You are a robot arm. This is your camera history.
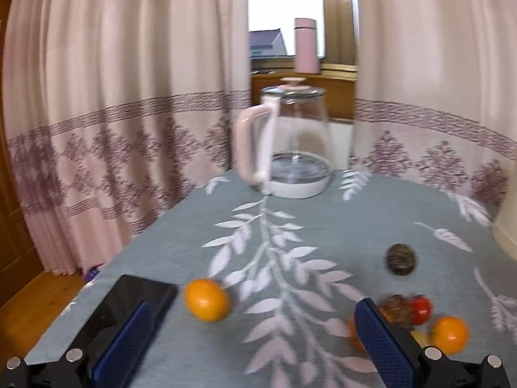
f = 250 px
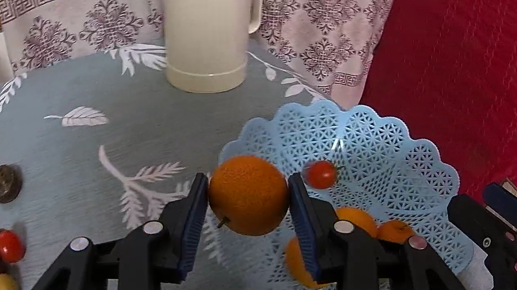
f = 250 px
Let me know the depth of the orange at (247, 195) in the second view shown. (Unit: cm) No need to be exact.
10 centimetres, roughly.
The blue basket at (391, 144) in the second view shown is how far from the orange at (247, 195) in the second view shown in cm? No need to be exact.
approx 19 centimetres
